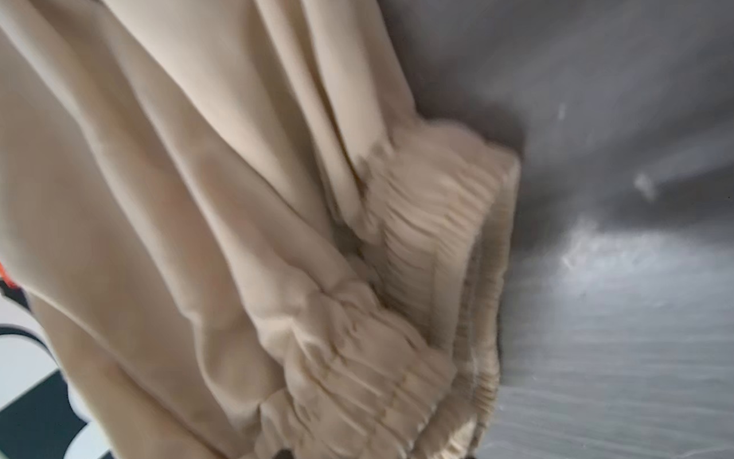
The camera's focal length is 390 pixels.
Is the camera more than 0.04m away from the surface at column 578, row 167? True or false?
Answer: true
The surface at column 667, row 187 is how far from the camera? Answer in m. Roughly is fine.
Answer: 0.08m
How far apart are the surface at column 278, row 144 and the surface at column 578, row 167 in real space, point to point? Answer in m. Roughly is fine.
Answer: 0.08m
